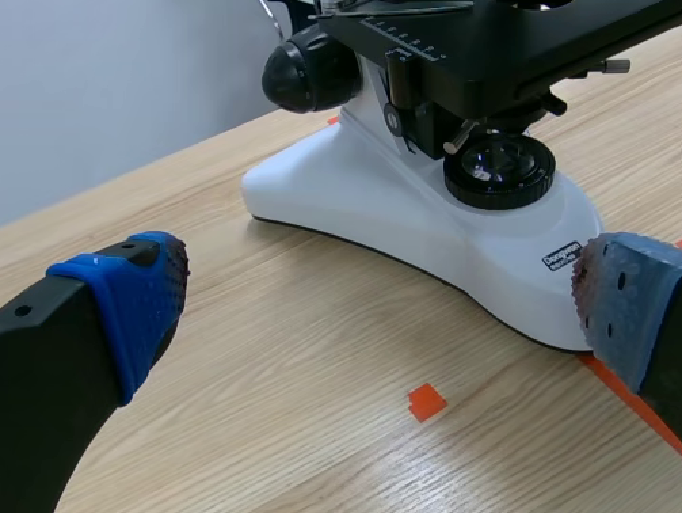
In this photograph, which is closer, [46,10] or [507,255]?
[507,255]

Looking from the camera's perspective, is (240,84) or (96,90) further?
(240,84)

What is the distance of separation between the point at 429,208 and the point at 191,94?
46.78 inches

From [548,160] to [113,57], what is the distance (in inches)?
45.79

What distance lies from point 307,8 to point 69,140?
618 millimetres

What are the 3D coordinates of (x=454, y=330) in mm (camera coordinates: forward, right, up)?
(338, 72, -47)

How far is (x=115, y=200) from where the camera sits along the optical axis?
1.692 feet

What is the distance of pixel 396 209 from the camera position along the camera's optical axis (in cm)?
34.8

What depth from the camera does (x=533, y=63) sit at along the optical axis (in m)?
0.20

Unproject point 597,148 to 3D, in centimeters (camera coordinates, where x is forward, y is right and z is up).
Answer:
(44.3, 21.3, 9.0)

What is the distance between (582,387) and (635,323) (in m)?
0.22

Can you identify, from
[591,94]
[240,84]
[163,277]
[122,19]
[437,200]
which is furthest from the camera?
[240,84]

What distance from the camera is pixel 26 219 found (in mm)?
522

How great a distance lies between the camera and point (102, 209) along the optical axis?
0.51 meters

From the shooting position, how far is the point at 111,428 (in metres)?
0.33

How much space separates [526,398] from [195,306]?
0.24 meters

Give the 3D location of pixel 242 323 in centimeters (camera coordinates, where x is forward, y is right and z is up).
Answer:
(37.5, -7.0, -4.7)

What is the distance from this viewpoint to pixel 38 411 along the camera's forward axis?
78mm

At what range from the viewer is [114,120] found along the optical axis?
1.26 m

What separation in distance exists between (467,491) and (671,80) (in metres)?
0.44

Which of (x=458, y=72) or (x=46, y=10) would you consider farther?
(x=46, y=10)

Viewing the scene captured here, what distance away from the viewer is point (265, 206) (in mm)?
424

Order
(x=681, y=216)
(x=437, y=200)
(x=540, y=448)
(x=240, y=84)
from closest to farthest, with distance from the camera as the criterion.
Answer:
(x=540, y=448), (x=437, y=200), (x=681, y=216), (x=240, y=84)
